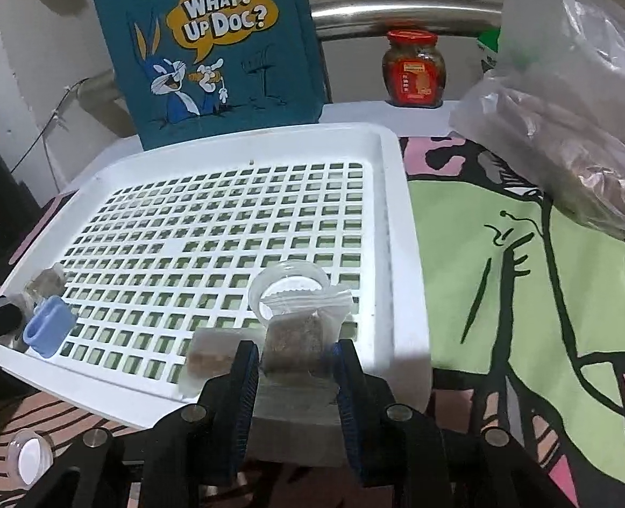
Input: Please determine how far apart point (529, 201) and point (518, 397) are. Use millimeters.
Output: 159 millimeters
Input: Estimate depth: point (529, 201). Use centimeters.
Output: 21.4 centimeters
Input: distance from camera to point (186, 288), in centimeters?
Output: 19.0 centimeters
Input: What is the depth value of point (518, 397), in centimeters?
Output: 12.1 centimeters
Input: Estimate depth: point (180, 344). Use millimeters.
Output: 160 millimeters
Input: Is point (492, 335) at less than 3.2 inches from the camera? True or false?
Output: false
